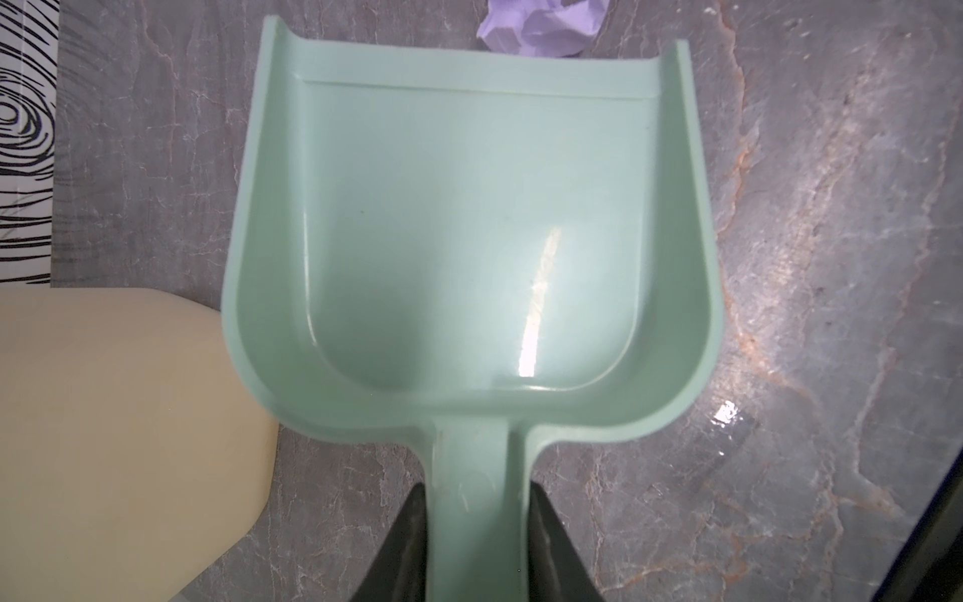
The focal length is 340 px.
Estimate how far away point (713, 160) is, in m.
0.167
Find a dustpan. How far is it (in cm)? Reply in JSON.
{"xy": [473, 304], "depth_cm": 12.1}
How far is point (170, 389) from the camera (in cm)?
19.7
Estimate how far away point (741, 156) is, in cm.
16.3
